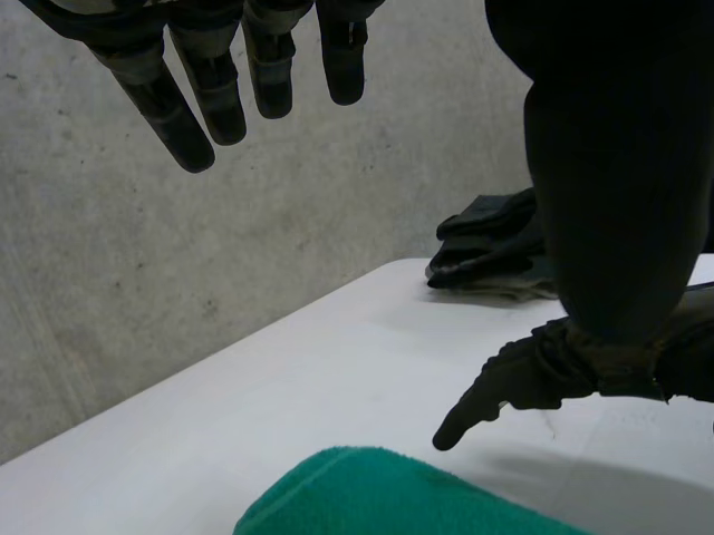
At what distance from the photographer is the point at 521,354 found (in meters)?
0.26

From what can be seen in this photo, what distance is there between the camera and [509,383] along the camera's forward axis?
0.833ft

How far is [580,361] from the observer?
23.5cm

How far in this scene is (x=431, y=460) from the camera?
0.34 metres

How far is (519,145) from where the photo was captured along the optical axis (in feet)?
4.22

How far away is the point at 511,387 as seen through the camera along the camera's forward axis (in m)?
0.25

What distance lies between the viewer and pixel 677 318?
21.3 centimetres

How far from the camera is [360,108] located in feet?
2.84

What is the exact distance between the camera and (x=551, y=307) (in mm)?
527
